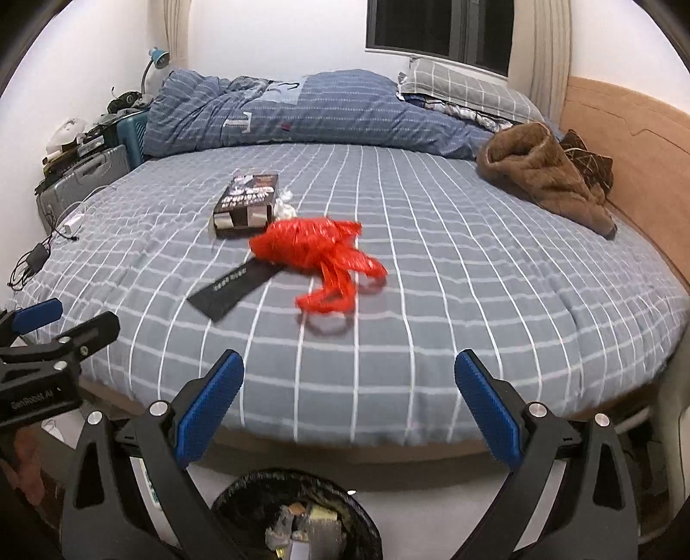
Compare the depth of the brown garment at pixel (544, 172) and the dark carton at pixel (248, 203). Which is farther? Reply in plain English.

Between the brown garment at pixel (544, 172) and the dark carton at pixel (248, 203), the object deeper in the scene is the brown garment.

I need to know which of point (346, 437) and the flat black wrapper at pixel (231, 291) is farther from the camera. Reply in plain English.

In terms of distance to the camera, between point (346, 437) and the flat black wrapper at pixel (231, 291) the larger belongs to the flat black wrapper at pixel (231, 291).

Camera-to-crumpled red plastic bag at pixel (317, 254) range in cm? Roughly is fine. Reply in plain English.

The crumpled red plastic bag at pixel (317, 254) appears at a camera distance of 28cm.

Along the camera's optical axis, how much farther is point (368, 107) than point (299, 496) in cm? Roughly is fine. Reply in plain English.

Measured from the camera, point (368, 107) sits behind point (299, 496) by 44cm.

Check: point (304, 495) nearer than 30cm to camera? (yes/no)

No.

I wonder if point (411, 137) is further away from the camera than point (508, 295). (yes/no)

Yes.

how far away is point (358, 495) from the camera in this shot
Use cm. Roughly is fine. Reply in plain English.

The camera sees point (358, 495) at a depth of 49cm.

